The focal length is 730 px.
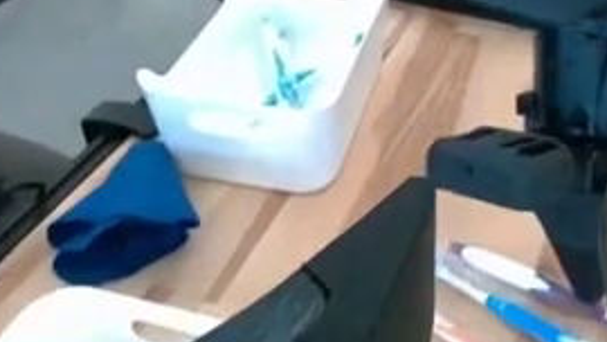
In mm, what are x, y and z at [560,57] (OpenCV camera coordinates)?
(112, -49, 303)

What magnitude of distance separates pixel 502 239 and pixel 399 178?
9.1 centimetres

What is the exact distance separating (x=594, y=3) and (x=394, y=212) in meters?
0.16

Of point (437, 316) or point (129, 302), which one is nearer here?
point (129, 302)

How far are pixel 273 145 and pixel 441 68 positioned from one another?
20.1 centimetres

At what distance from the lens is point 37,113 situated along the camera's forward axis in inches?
78.24

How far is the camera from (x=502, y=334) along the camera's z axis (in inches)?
17.11

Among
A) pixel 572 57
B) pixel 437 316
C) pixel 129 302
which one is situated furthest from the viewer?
pixel 437 316

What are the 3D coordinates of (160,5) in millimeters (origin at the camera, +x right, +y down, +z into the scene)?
(-428, -514, 2333)

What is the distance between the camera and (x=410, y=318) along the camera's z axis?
3.18 inches

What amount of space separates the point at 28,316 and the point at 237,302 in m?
0.12

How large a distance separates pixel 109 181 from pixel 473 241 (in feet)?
0.79

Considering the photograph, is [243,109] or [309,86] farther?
[309,86]

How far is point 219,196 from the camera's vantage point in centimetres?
53.8

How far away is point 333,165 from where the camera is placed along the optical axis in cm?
52.8

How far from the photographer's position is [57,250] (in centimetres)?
49.7

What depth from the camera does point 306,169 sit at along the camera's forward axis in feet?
1.69

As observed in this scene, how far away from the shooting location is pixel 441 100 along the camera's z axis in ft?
1.96

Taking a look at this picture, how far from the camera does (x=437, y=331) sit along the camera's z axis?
1.442 feet

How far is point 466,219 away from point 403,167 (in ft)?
0.22

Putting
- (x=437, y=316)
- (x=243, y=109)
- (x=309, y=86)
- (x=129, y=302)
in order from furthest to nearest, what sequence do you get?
(x=309, y=86), (x=243, y=109), (x=437, y=316), (x=129, y=302)

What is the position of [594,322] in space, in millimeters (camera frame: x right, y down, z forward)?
(177, 93, 431)

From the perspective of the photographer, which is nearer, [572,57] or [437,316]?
[572,57]
